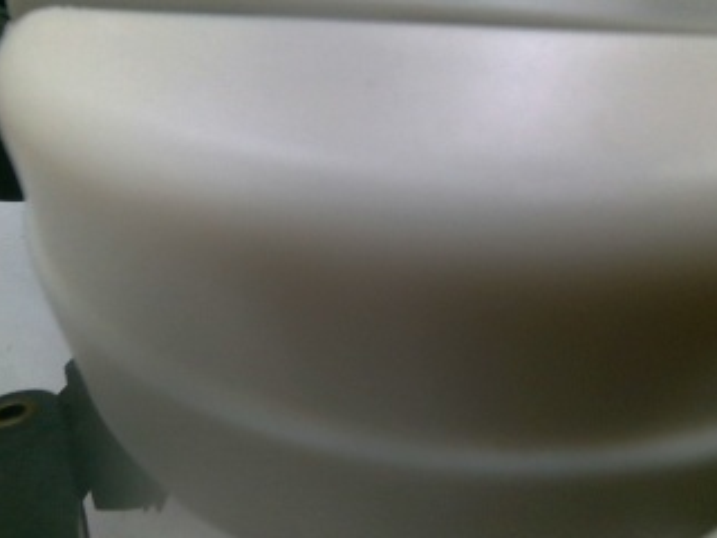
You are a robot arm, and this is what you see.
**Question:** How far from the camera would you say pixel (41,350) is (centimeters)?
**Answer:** In this image, the depth of pixel (41,350) is roughly 16.1 cm.

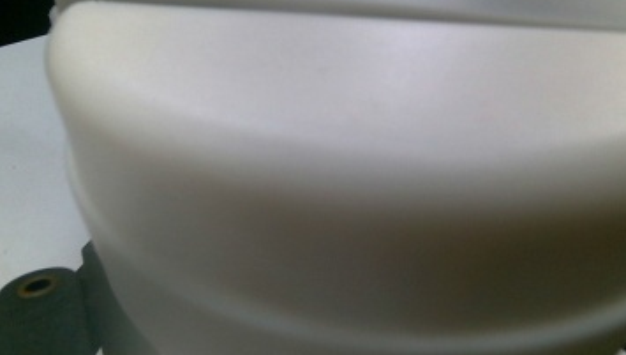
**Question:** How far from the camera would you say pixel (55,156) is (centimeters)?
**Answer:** In this image, the depth of pixel (55,156) is roughly 22.2 cm.

